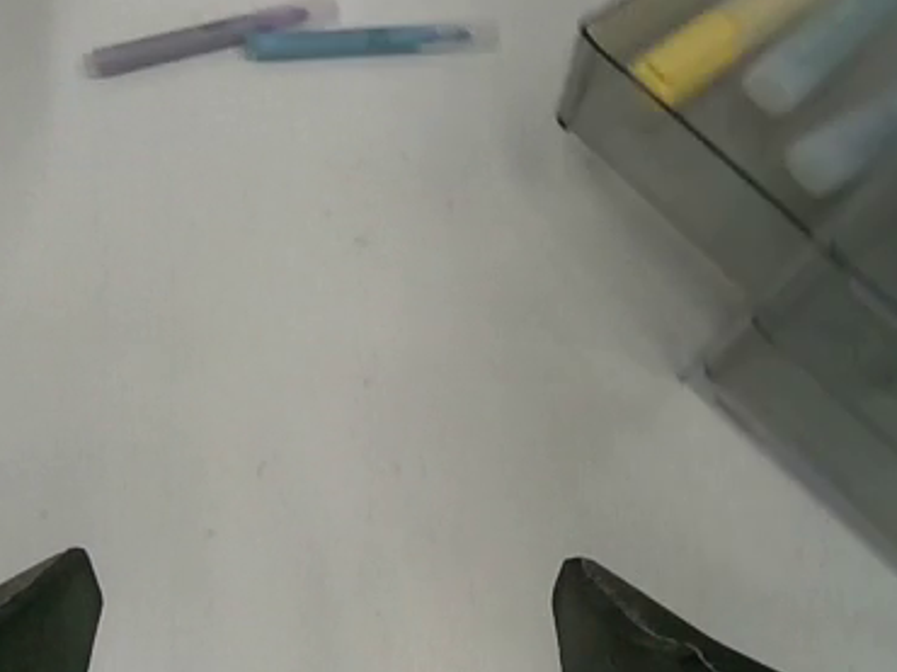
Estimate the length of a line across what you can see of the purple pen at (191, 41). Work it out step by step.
True size ~ 12.0 cm
Endpoints: (85, 67), (335, 7)
Apparent size = sqrt((335 - 85)**2 + (67 - 7)**2) = 257 px
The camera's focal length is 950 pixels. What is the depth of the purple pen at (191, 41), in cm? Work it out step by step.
Depth = focal length * true size / apparent size = 950 * 12.0 / 257 = 44.4 cm
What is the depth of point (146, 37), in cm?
44.1
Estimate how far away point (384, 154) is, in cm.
42.9
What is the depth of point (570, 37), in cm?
45.5
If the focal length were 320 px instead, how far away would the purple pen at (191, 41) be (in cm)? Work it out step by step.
Depth = focal length * true size / apparent size = 320 * 12.0 / 257 = 14.9 cm
